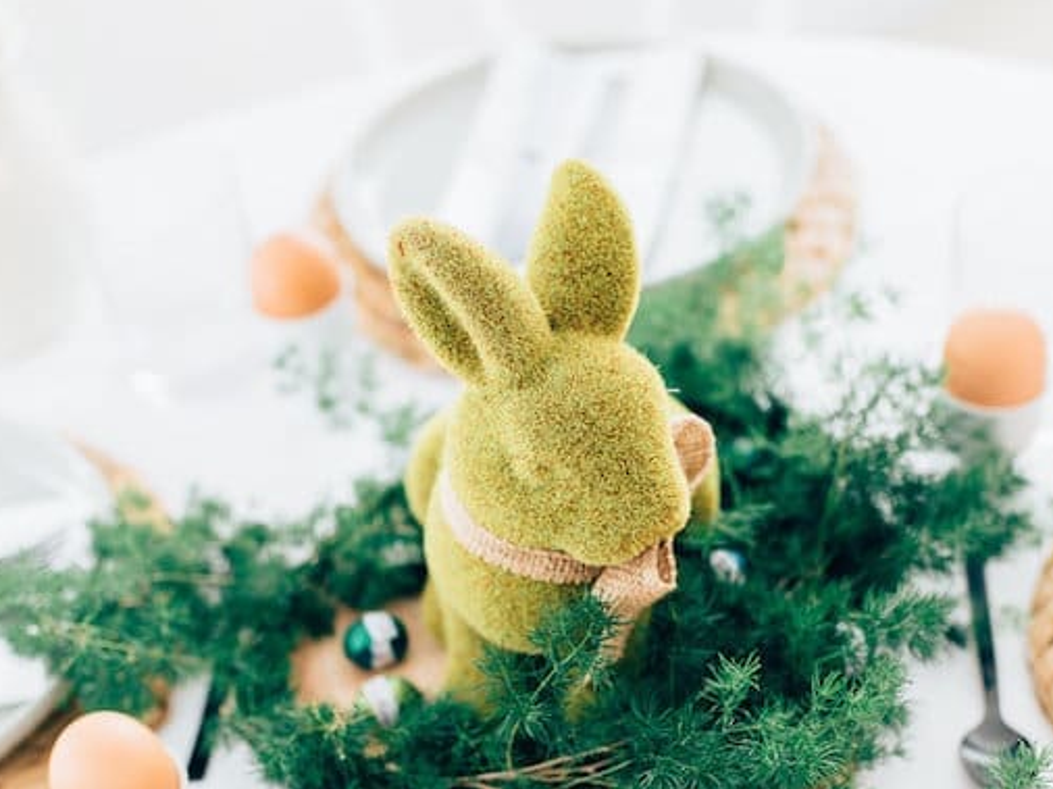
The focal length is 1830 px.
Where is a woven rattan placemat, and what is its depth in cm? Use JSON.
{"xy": [802, 255], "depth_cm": 100.9}
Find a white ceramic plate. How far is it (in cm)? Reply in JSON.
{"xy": [710, 165], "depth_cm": 107.6}
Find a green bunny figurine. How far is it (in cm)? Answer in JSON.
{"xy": [546, 431], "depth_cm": 66.9}
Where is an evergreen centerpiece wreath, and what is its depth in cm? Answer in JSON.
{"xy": [629, 623], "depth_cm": 73.2}
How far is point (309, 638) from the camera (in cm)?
85.9
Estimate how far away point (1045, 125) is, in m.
1.120
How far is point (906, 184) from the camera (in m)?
1.091
